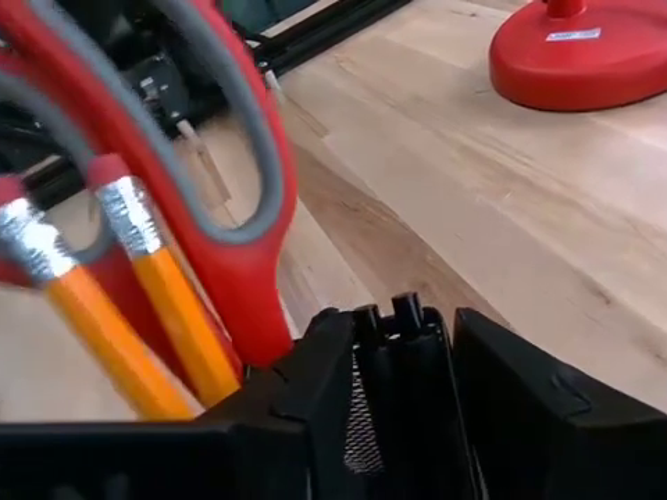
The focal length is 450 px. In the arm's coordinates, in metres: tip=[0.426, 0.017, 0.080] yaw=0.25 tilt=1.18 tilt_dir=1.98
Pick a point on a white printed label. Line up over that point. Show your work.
White printed label: pixel (591, 34)
Going straight down, the gripper lands at: (407, 327)
Gap right in the picture ≈ 0.128 m
Gap up in the picture ≈ 0.256 m
Picture right, in the arm's axes = (cos(yaw), sin(yaw)) = (cos(0.25), sin(0.25)) = (0.969, 0.247)
Picture up, in the arm's axes = (-sin(yaw), cos(yaw)) = (-0.247, 0.969)
Move = gap right × picture right + gap up × picture up = 0.128 × (0.969, 0.247) + 0.256 × (-0.247, 0.969) = (0.061, 0.280) m
Goal = tip + move = (0.426, 0.017) + (0.061, 0.280) = (0.487, 0.297) m
Length of the move = √(0.061² + 0.280²) = 0.287 m
Already lined up (within 0.02 m)? 0.287 ≥ 0.02, so no
